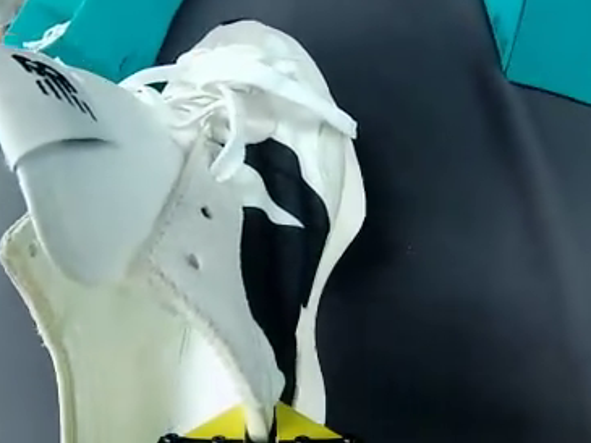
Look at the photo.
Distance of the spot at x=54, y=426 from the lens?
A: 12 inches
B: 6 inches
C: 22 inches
A
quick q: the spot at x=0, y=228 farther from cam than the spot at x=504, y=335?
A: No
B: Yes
B
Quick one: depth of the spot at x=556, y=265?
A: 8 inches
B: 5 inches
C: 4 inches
A
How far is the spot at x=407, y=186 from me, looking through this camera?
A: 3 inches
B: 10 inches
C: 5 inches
B
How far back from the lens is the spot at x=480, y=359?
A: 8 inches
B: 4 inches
A
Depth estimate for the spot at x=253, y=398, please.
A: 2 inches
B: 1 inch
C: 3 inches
C
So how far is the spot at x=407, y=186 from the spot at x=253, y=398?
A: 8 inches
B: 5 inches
A
